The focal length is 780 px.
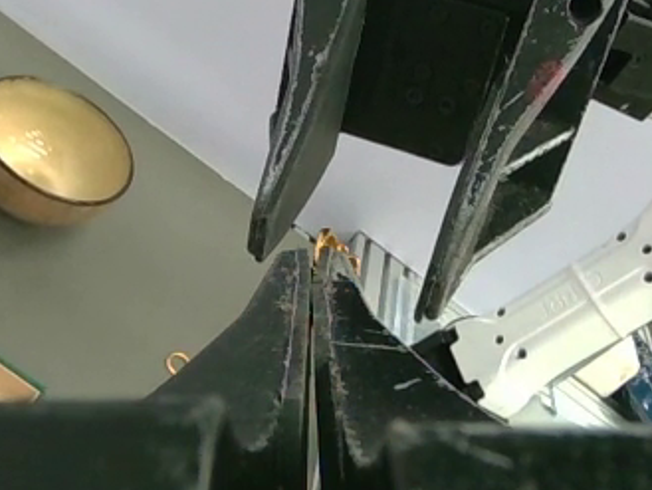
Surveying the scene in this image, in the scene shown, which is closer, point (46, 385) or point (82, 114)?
point (46, 385)

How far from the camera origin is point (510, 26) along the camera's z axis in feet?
0.700

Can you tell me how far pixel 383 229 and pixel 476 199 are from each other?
2.464ft

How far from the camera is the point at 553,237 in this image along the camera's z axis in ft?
2.953

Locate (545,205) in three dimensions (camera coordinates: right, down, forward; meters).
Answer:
(0.063, -0.012, 0.223)

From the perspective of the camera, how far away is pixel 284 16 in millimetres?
785

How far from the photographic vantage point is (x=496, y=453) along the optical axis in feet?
0.111

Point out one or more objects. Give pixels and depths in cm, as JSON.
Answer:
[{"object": "tan bowl", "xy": [50, 147], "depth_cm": 63.2}]

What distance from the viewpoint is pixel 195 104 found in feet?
2.790

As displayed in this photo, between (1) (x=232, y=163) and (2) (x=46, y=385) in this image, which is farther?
(1) (x=232, y=163)

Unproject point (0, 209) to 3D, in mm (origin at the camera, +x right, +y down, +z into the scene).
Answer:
(-253, -28, 594)

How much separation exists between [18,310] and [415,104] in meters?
0.412

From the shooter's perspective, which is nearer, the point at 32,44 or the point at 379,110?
the point at 379,110

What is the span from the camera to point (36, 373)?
0.531 metres

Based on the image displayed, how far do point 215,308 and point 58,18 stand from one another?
0.378m

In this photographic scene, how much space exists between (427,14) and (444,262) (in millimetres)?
83

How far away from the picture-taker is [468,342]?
1.946 feet

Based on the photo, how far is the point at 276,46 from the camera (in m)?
0.804
